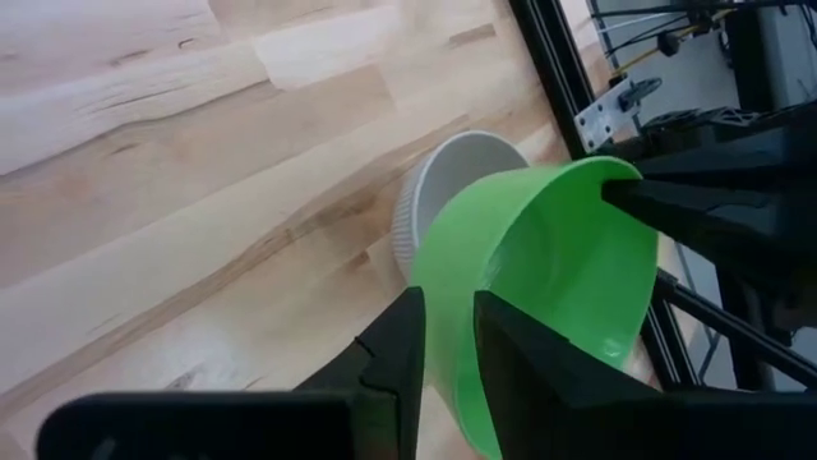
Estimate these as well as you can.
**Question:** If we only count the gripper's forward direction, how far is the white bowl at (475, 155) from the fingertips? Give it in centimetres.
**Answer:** 23.6

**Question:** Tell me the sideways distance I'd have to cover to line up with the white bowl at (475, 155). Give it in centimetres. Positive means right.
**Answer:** 4.0

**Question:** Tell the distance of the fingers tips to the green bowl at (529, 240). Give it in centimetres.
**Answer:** 9.9

